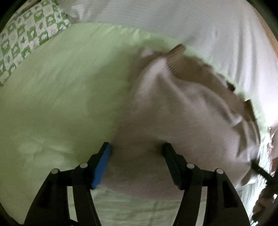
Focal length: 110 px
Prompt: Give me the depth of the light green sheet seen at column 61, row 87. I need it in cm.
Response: 14.0

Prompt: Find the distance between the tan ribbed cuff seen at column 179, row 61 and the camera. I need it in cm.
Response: 18.7

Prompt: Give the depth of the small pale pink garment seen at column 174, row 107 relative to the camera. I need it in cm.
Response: 13.3

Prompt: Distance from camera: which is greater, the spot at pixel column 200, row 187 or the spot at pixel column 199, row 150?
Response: spot at pixel column 199, row 150

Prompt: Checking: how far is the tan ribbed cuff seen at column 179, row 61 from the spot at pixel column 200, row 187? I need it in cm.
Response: 21.5

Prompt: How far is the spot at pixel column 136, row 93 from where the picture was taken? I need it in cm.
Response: 13.8

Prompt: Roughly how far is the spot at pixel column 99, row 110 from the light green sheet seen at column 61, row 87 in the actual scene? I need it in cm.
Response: 8.4

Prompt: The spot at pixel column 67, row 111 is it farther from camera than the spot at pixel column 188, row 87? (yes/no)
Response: No

